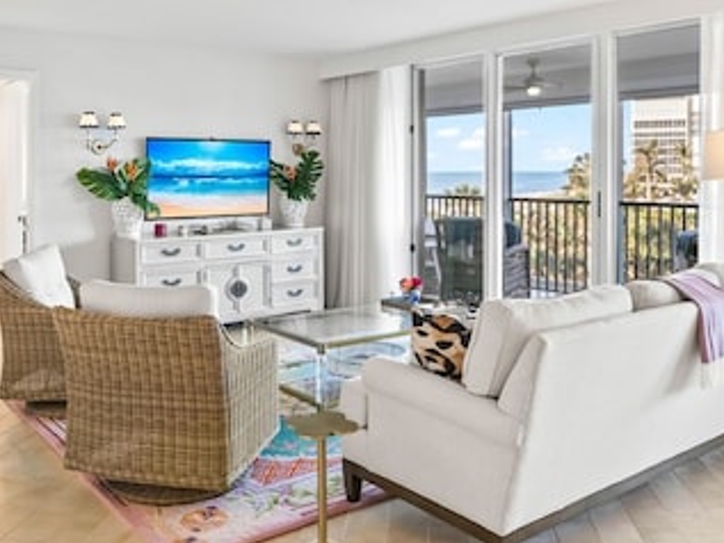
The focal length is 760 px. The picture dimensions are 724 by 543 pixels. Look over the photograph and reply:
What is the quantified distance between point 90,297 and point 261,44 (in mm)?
3767

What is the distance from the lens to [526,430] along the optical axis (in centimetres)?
243

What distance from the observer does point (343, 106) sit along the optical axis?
7.04m

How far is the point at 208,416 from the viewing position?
3.01 m

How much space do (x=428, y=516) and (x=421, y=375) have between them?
0.66 metres

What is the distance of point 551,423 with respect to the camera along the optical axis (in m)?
2.49

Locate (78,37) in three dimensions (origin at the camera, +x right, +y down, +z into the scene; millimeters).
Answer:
(-2242, -1848, 5775)

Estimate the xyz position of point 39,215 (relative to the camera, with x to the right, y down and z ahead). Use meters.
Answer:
(-2.50, -0.44, 5.78)

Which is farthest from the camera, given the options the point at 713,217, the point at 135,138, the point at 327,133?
the point at 327,133

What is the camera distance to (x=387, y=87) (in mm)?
6624

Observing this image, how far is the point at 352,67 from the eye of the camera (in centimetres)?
673

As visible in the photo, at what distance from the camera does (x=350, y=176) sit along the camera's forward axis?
704cm

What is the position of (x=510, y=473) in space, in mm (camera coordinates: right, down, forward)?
(457, 620, 2476)

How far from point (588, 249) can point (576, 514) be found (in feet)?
9.12

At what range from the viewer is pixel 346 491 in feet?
10.6

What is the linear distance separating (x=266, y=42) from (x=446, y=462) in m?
4.40

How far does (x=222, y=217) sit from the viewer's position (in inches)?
261

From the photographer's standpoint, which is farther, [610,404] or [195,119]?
[195,119]

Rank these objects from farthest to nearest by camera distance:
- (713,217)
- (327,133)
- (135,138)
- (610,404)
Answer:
(327,133) → (135,138) → (713,217) → (610,404)

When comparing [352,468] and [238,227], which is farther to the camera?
[238,227]

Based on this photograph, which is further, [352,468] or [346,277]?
[346,277]

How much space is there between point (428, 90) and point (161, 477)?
175 inches

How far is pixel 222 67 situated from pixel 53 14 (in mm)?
1821
